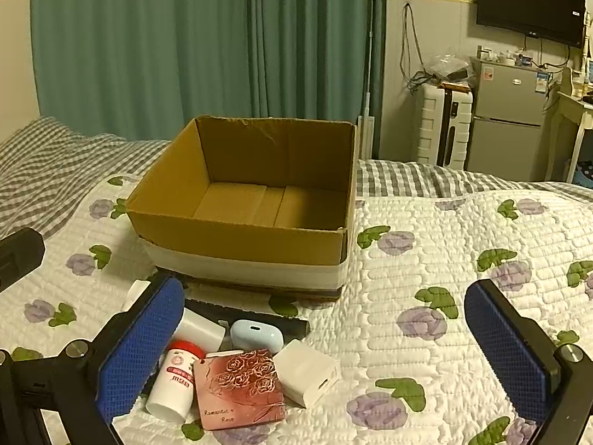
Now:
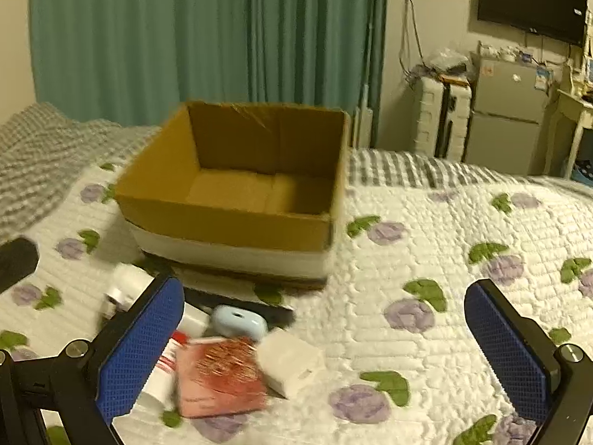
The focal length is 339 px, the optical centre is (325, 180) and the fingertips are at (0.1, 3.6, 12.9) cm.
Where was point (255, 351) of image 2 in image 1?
[273, 363]
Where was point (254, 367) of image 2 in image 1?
[272, 378]
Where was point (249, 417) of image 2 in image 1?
[270, 427]
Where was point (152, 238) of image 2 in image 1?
[165, 254]
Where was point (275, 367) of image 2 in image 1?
[293, 377]
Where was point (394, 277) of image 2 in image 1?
[405, 286]
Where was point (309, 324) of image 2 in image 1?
[324, 334]
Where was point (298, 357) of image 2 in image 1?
[315, 367]
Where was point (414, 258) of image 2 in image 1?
[424, 266]
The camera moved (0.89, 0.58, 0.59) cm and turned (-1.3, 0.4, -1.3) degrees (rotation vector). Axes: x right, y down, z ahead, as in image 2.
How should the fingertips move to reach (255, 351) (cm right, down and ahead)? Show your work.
Match in image 1: (273, 363)
Lens distortion: too large to triangulate
Estimated depth ≈ 25.1 cm
Right of the camera ≈ -5.8 cm
Down from the camera ≈ 14.2 cm
From the fingertips = (right, down, depth) - fingertips = (-5.8, 14.2, 25.1) - (0.1, 3.6, 12.9) = (-5.9, 10.6, 12.2) cm
Is that point where the fingertips would close? no
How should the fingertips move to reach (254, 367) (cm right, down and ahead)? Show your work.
Match in image 1: (272, 378)
Lens distortion: too large to triangulate
Estimated depth ≈ 23.7 cm
Right of the camera ≈ -5.7 cm
Down from the camera ≈ 14.9 cm
From the fingertips = (right, down, depth) - fingertips = (-5.7, 14.9, 23.7) - (0.1, 3.6, 12.9) = (-5.8, 11.3, 10.8) cm
Is that point where the fingertips would close? no
